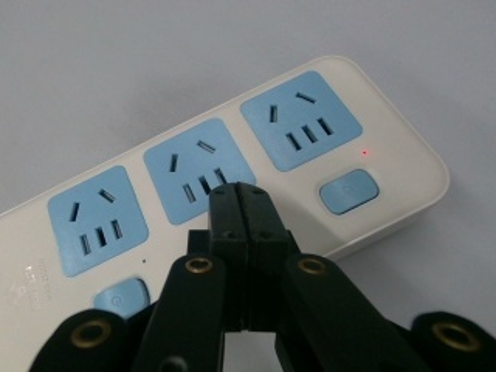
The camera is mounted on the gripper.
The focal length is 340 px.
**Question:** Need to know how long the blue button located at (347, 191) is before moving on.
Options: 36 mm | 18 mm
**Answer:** 18 mm

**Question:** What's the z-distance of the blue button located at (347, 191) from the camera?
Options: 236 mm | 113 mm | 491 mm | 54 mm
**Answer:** 113 mm

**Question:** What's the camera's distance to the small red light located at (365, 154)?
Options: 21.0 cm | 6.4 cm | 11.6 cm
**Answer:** 11.6 cm

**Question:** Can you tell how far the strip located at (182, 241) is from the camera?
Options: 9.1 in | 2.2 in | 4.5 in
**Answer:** 4.5 in

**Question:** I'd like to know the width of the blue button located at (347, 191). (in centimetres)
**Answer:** 1.1 cm

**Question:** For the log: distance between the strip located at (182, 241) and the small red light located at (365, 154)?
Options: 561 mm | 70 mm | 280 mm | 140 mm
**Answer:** 70 mm

